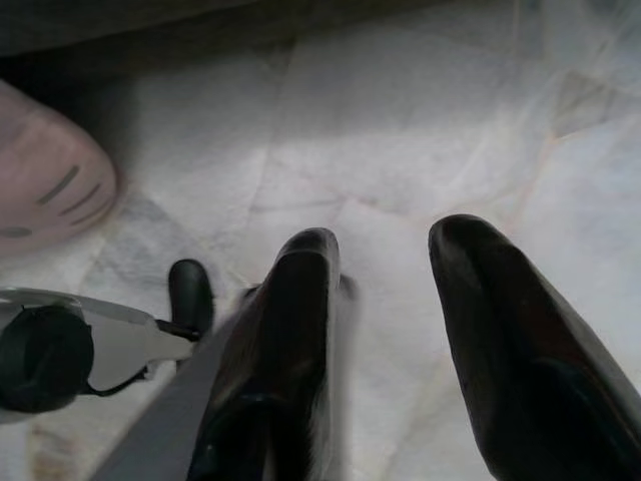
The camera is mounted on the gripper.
camera-to-surface at [520, 158] distance ... 59.9 cm
more remote of the pink pillow at [50, 180] and the surface at [502, 203] ... The surface at [502, 203]
sensor-to-surface at [428, 60] distance ... 60.3 cm
the surface at [395, 272] distance from lens ... 61.9 cm
distance from the surface at [502, 203] to the pink pillow at [50, 180] ... 62.0 cm
depth reading for the surface at [575, 141] ... 59.2 cm
camera range to the surface at [155, 304] ... 65.8 cm
distance between the surface at [575, 141] and the surface at [395, 272] ... 32.8 cm
